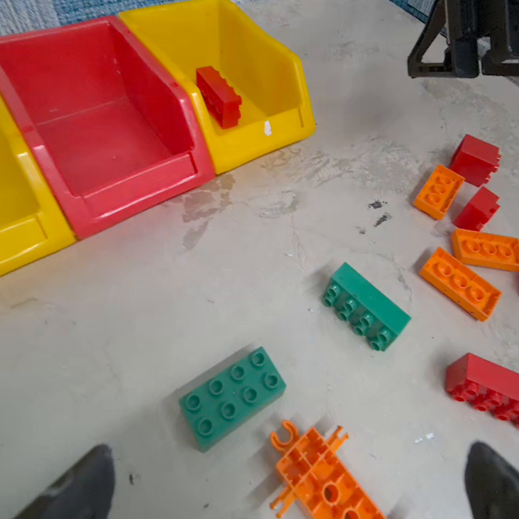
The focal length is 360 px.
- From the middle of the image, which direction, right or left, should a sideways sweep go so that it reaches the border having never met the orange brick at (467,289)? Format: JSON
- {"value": "left"}
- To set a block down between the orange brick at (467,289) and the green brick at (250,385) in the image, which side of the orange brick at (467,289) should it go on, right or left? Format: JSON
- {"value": "left"}
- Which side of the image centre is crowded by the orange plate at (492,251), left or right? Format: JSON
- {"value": "right"}
